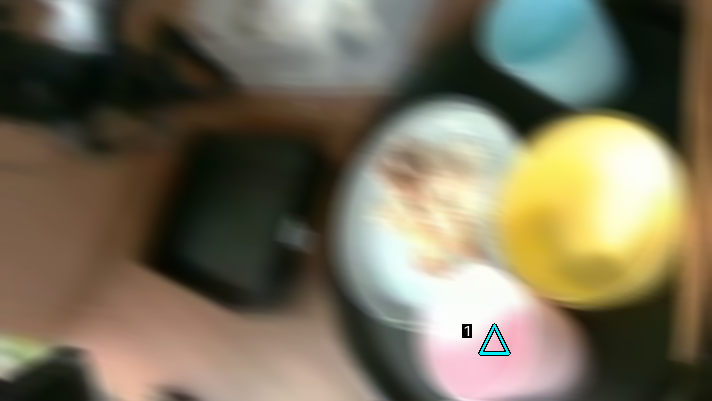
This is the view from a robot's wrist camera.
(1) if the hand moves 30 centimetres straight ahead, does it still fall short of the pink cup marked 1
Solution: no
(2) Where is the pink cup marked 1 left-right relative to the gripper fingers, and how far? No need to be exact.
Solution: right 6 centimetres
